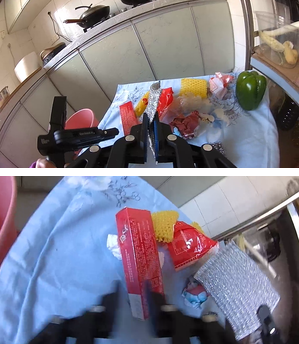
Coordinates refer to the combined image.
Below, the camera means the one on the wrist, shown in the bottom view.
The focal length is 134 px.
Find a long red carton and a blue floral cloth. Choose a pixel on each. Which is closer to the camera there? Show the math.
Long red carton: at (141, 254), depth: about 14.6 cm
Blue floral cloth: at (52, 254), depth: about 12.5 cm
Depths: 12.5 < 14.6
Closer: blue floral cloth
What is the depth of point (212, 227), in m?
0.864
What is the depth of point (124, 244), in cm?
15.0
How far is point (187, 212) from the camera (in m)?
1.026
